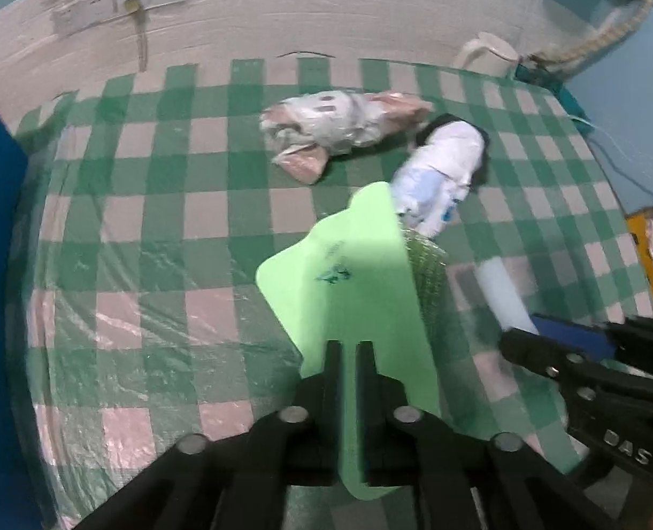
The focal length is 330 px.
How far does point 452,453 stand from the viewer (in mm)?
62

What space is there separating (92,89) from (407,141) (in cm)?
28.9

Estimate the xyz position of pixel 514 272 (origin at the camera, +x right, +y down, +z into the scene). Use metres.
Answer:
(0.153, 0.006, 0.237)

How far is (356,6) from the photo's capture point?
24.36 inches

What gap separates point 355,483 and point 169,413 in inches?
4.29

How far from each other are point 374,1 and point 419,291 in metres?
0.78

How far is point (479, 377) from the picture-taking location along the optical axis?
194 millimetres

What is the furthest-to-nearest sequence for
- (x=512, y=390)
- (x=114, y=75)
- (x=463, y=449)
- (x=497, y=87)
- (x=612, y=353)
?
(x=114, y=75) > (x=497, y=87) > (x=512, y=390) > (x=612, y=353) > (x=463, y=449)

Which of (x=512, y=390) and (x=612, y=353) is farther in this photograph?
(x=512, y=390)

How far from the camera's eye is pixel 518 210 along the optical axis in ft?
0.86

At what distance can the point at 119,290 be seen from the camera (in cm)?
17.0

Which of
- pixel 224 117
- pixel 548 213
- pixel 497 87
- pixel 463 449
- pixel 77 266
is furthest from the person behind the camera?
pixel 497 87

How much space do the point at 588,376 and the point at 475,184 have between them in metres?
0.21

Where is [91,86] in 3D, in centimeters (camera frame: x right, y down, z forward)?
(-21.3, -15.8, 20.4)

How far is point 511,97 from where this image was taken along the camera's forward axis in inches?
12.18

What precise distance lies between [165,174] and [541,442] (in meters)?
0.33

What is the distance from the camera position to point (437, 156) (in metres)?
0.20

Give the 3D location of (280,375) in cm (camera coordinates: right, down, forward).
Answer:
(-2.7, 6.3, 17.8)

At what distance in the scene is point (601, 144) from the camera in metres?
0.80

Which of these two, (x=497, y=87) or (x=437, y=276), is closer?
(x=437, y=276)

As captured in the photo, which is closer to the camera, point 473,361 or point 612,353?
point 612,353

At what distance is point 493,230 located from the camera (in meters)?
0.25

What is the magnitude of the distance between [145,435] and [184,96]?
0.808 feet
